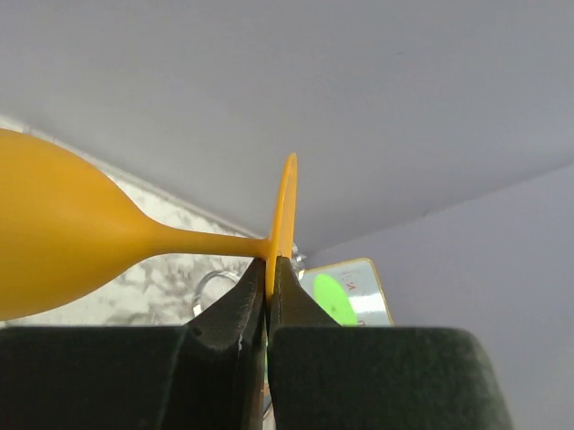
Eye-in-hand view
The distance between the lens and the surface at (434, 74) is 21 inches.
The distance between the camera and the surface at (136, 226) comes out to 5 inches.
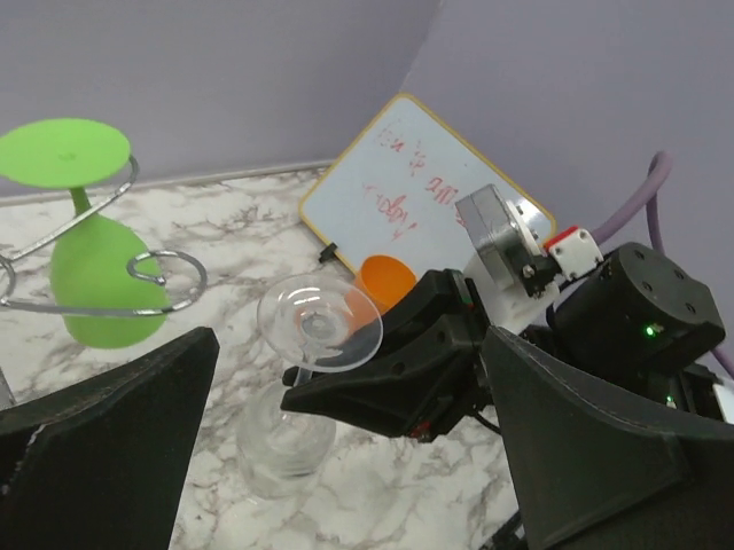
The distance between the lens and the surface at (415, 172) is 29 inches.
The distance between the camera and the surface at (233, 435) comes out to 21 inches.
